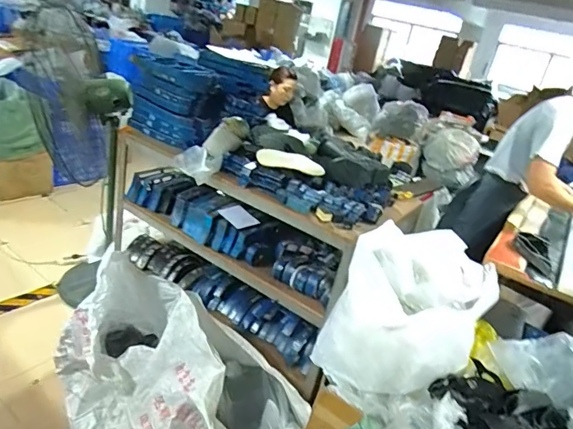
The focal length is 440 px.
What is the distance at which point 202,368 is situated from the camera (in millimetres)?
1411

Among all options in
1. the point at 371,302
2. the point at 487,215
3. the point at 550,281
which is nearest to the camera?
the point at 371,302

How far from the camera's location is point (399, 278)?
1.30 metres

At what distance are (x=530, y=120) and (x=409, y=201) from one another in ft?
1.81

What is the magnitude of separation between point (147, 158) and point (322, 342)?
106.0 cm

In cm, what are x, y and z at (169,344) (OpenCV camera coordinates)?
(-39.2, 43.8, 150.2)

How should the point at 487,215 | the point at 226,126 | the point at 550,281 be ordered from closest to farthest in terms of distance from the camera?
the point at 550,281
the point at 226,126
the point at 487,215

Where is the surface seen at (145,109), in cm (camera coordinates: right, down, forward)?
(-55.0, -41.0, 172.8)

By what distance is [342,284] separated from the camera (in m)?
1.29

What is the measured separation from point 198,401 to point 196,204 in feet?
2.29

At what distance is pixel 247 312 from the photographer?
5.637 feet

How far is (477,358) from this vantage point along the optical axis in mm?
1156

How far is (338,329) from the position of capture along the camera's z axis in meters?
1.23

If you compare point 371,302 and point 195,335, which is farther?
point 195,335

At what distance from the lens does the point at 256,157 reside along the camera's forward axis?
4.743 ft

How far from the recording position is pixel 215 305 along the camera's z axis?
1753mm

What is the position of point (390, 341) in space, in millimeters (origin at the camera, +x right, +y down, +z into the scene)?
(261, 318, 1098)

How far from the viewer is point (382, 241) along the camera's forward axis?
1.23m

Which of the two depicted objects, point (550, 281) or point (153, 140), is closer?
point (550, 281)

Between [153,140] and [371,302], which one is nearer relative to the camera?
[371,302]

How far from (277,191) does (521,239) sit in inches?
32.82

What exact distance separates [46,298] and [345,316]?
167.2cm

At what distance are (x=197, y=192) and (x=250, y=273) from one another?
0.42 meters
